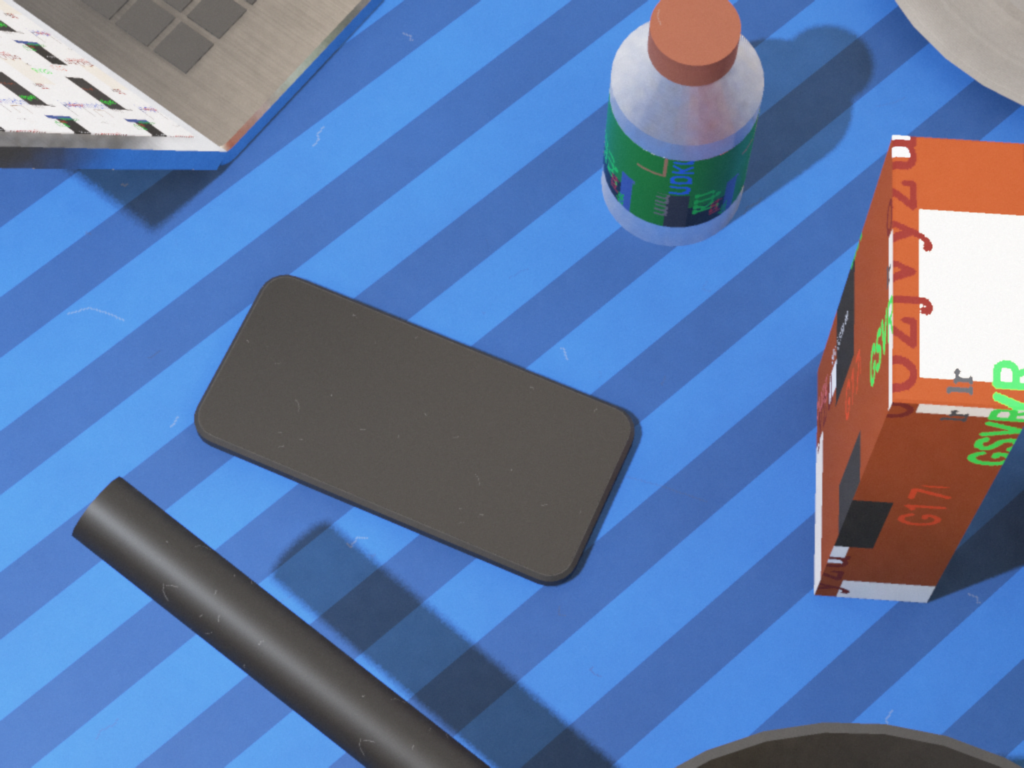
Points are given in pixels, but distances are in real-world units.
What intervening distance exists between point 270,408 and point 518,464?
8.9cm

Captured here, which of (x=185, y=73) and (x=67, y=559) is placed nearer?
(x=67, y=559)

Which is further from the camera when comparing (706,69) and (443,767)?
(706,69)

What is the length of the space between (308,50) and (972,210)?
0.984 ft

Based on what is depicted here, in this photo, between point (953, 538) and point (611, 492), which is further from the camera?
point (611, 492)

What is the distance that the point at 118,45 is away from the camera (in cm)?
86.3

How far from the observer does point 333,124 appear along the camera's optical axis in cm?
86.4

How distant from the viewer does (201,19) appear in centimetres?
86.7

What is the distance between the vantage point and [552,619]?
2.583ft

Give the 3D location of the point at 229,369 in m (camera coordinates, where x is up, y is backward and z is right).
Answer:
(0.005, -0.815, -0.100)

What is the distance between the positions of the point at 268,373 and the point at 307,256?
5.2cm

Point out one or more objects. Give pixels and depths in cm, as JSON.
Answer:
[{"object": "bottle", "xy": [681, 122], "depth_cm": 77.2}]

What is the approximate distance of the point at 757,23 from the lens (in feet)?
2.90

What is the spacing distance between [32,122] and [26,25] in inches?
4.60

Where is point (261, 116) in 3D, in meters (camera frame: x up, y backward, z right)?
(0.099, -0.854, -0.093)

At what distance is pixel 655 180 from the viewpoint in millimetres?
803

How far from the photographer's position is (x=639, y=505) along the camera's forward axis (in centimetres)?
80.4

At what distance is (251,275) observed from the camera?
0.84 m
